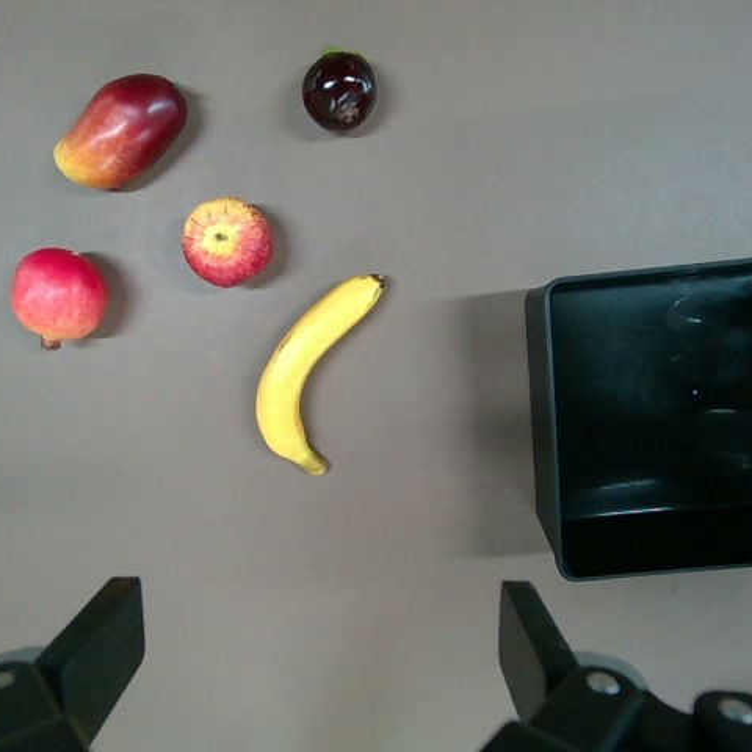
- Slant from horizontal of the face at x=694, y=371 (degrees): 0
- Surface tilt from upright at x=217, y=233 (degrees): 84
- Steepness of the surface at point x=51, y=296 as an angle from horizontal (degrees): 13
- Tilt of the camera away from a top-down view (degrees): 9
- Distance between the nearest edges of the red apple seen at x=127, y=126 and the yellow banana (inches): 7.1
